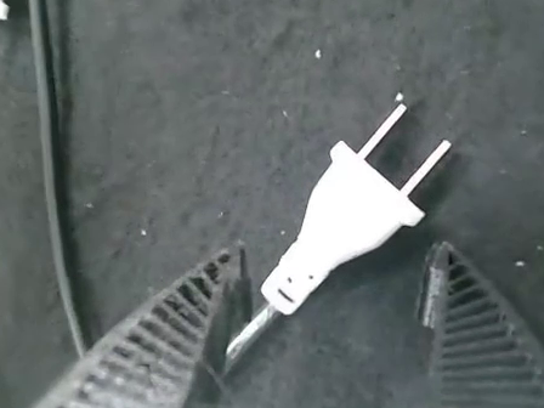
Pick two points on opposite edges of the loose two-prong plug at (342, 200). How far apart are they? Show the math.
Real size: about 2.0 cm
Endpoints: (324, 174), (377, 248)
Size in the image = sqrt((377 - 324)^2 + (248 - 174)^2) = 91 px
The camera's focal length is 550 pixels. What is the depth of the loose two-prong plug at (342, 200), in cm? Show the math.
Distance = focal length * real size / size in the image = 550 * 2.0 / 91 = 12.1 cm
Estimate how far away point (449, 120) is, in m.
0.12
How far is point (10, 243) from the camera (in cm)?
16.2
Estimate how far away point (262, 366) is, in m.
0.14
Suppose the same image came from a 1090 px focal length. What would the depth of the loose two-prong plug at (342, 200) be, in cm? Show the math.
Distance = focal length * real size / size in the image = 1090 * 2.0 / 91 = 24.0 cm
